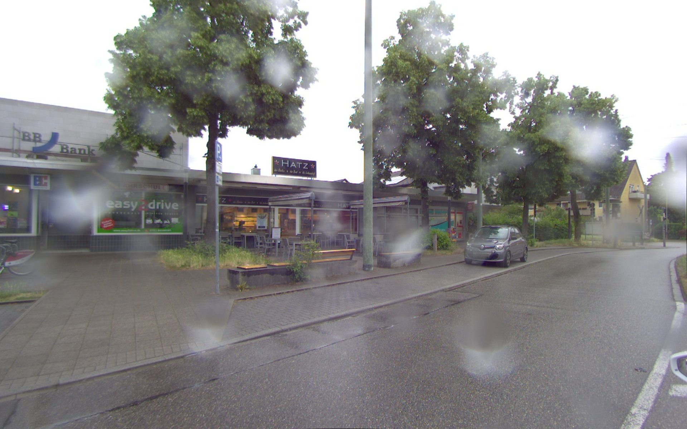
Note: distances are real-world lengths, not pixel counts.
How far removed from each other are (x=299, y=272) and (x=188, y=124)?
20.4 ft

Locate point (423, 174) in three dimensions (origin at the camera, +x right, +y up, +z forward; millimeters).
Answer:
(4257, 2254, 19311)

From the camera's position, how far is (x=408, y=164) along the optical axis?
64.2 ft

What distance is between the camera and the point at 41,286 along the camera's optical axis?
26.0 ft

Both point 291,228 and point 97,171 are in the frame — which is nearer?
point 97,171

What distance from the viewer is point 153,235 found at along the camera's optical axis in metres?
17.7

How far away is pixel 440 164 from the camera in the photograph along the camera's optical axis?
64.1ft

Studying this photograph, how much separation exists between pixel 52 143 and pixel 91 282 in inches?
424

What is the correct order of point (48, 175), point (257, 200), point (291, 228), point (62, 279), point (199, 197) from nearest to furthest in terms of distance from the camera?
point (62, 279) < point (48, 175) < point (199, 197) < point (257, 200) < point (291, 228)

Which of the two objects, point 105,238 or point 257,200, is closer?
point 105,238

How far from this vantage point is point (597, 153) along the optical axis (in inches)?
1025

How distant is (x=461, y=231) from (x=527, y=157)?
8.56 metres

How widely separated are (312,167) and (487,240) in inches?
449

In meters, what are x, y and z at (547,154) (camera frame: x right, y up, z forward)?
(12.87, 3.87, 22.56)

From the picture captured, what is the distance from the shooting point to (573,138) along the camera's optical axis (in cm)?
2277

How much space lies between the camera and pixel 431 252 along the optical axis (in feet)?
55.2

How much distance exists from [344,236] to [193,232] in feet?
29.4

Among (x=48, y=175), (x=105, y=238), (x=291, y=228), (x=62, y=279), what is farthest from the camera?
(x=291, y=228)

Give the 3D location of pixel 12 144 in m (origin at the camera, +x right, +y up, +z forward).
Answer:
(-13.92, 2.90, 14.71)

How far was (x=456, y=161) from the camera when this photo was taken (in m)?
18.5

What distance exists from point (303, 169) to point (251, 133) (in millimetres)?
5122

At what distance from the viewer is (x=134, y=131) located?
11184 millimetres

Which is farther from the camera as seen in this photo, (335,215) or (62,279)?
(335,215)
